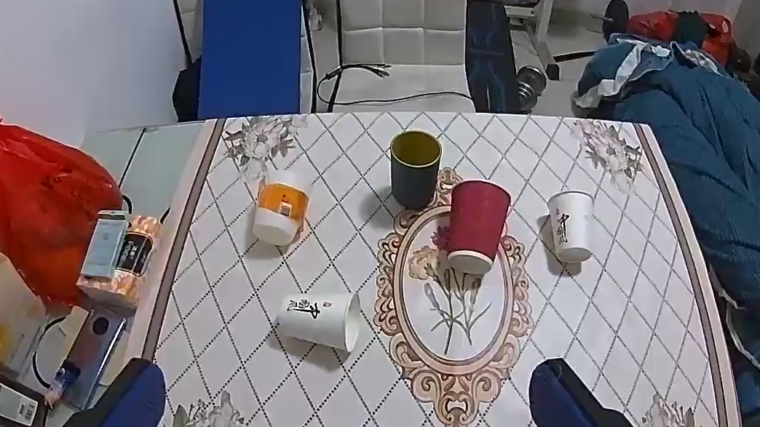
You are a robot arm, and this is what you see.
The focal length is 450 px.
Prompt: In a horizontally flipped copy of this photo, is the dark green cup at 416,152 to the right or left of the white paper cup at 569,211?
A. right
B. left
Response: A

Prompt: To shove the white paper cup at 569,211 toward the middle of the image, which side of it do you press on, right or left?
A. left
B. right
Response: B

